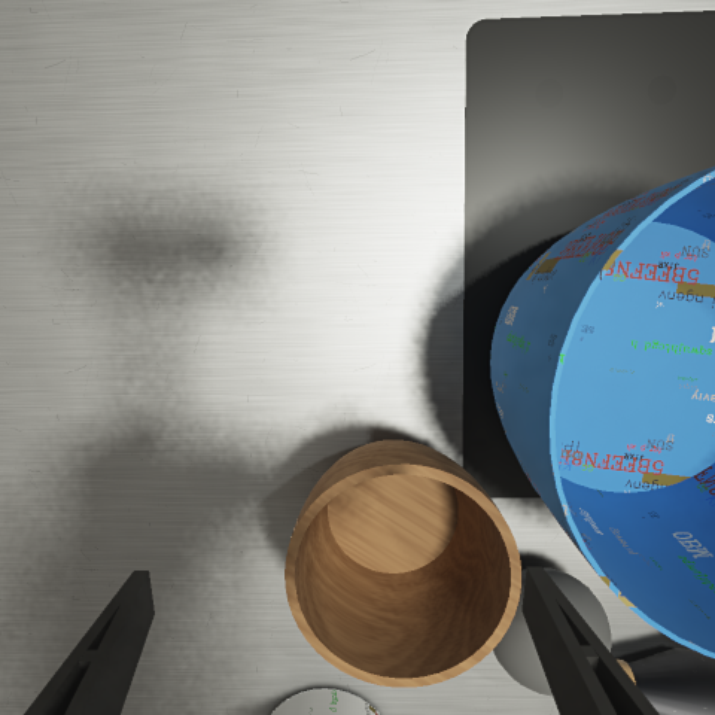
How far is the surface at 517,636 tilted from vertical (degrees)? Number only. 42
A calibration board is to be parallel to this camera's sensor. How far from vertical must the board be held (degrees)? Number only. 83
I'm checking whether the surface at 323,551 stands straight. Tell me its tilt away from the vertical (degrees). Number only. 12
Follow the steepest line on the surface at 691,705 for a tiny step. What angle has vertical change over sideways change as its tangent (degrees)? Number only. 40
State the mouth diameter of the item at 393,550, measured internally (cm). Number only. 8.7
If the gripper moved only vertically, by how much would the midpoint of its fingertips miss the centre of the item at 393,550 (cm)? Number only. 5.3
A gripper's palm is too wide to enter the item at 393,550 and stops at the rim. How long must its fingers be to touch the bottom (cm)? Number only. 7.2
